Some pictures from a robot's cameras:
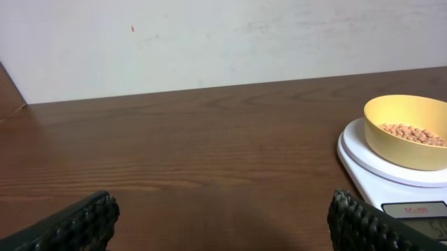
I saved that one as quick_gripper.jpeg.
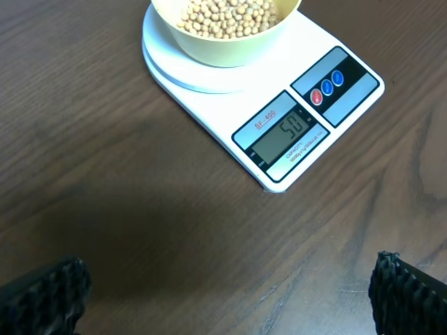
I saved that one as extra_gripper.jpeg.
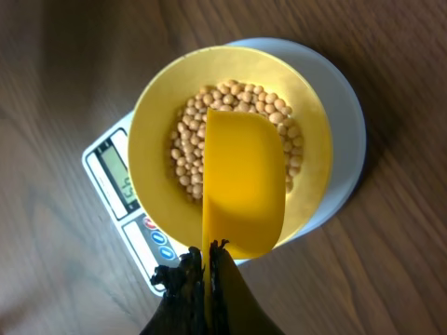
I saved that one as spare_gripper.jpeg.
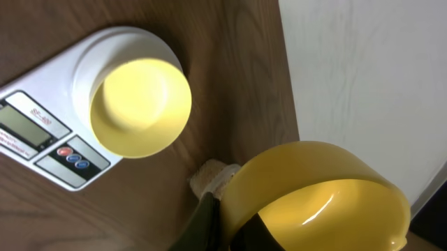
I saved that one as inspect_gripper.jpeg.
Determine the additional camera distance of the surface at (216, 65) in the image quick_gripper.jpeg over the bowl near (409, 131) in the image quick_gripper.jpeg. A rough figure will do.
Around 28 centimetres.

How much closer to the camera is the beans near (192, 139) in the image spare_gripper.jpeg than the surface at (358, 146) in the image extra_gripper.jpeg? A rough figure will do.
6 centimetres.

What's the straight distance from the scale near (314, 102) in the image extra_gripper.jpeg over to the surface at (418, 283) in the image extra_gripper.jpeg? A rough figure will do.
Around 21 centimetres.

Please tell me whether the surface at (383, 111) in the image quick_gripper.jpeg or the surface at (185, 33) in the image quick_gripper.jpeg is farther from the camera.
The surface at (185, 33) in the image quick_gripper.jpeg.

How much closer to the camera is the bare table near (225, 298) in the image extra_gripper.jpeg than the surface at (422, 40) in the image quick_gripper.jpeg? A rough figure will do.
35 centimetres.

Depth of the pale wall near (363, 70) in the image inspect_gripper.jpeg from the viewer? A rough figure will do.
Around 43 centimetres.

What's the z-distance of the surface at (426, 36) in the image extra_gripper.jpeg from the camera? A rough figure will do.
Around 31 centimetres.

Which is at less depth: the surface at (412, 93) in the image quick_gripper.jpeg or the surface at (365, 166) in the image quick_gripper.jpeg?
The surface at (365, 166) in the image quick_gripper.jpeg.

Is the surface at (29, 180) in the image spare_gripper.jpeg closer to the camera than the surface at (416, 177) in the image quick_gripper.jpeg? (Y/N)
N.

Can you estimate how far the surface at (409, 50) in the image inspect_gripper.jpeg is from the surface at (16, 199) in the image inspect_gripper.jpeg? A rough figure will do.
Around 59 centimetres.

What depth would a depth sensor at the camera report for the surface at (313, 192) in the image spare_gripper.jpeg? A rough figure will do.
Around 17 centimetres.

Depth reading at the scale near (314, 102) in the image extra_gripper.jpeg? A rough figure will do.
Around 26 centimetres.

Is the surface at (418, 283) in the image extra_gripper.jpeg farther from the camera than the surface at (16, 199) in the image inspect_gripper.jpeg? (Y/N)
N.

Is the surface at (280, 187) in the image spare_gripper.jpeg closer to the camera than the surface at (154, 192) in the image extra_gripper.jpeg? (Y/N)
Y.

